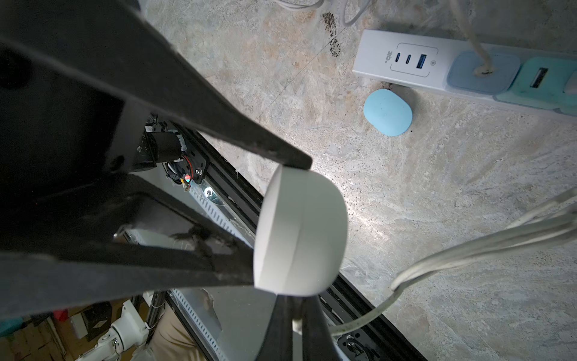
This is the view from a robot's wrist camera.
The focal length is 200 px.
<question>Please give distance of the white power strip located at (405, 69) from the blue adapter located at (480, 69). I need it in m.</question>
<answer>0.080m</answer>
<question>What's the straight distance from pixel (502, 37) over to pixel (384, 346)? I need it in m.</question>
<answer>0.409m</answer>
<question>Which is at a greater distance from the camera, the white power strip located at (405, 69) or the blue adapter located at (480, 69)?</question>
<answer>The white power strip</answer>
